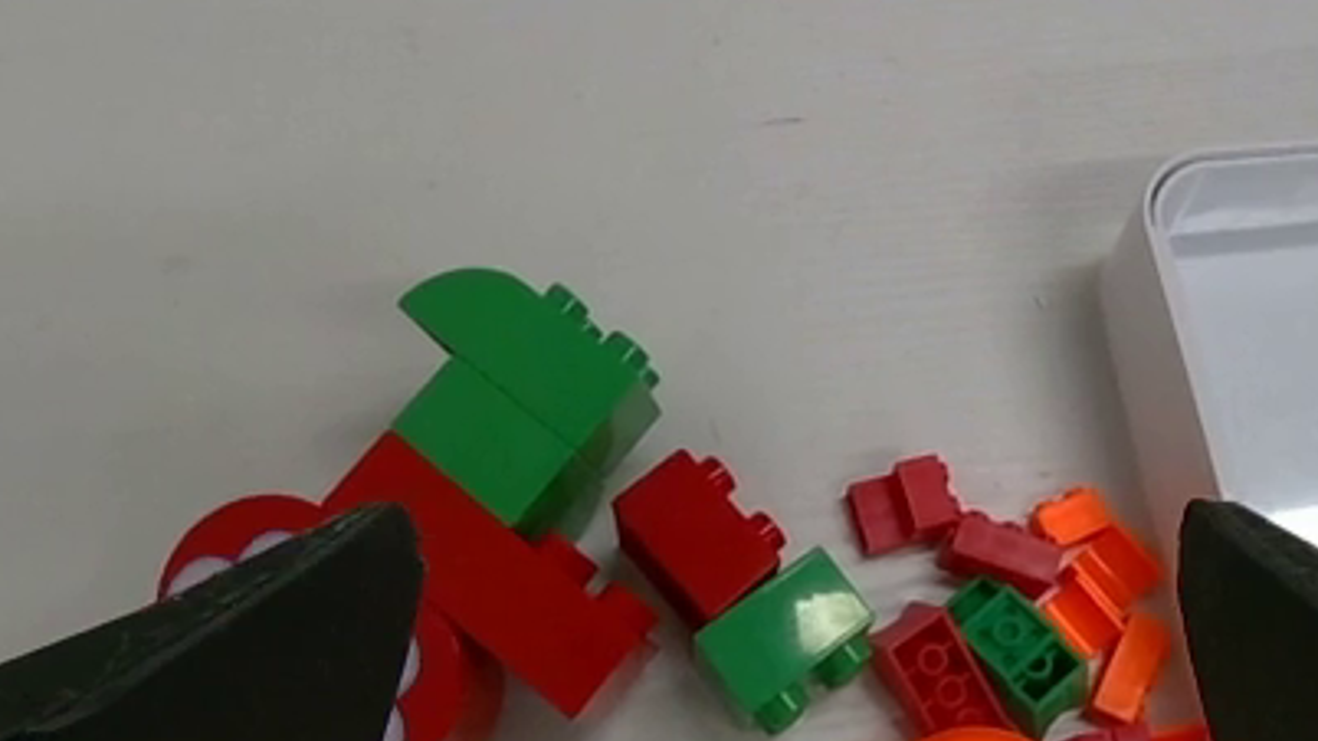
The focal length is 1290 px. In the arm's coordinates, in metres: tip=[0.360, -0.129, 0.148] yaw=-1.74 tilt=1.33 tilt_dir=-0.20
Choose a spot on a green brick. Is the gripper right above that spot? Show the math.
Green brick: pixel (1037, 673)
Where the gripper would land: (751, 713)
Offset right in the image ≈ 0.060 m
Offset up in the image ≈ 0.011 m
Image right, in the arm's axes = (cos(yaw), sin(yaw)) = (cos(-1.74), sin(-1.74)) = (-0.168, -0.986)
Image up, in the arm's axes = (-sin(yaw), cos(yaw)) = (0.986, -0.168)
Move = offset right × image right + offset up × image up = 0.060 × (-0.168, -0.986) + 0.011 × (0.986, -0.168) = (0.001, -0.061) m
Target = tip + move = (0.360, -0.129) + (0.001, -0.061) = (0.361, -0.190) m
Distance to move = √(0.001² + (-0.061)²) = 0.061 m
Lined up (within 0.02 m)? 0.061 ≥ 0.02, so no
